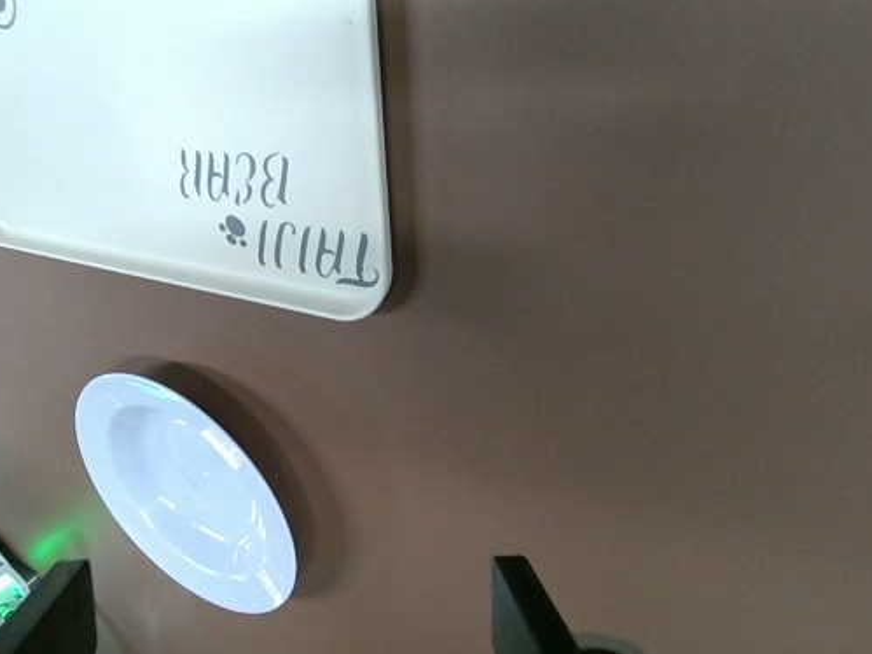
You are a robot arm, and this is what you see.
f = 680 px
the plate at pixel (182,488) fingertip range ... 16.2 in.
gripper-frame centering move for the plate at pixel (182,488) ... Left: 4.5 in; down: 4.8 in.
